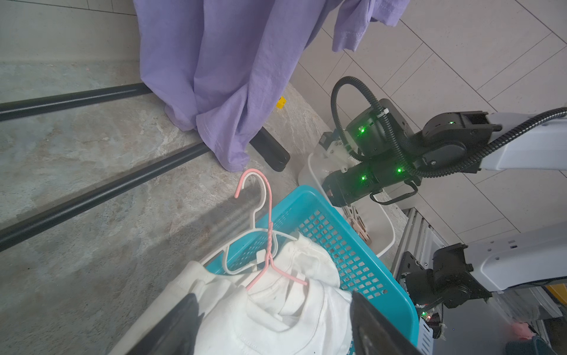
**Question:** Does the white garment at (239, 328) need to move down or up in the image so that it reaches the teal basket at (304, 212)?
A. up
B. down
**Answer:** A

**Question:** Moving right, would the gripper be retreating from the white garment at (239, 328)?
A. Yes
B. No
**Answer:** A

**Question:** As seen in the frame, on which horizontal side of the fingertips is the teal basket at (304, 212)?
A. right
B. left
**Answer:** A

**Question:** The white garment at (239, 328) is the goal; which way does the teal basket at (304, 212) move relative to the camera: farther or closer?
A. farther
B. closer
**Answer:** B

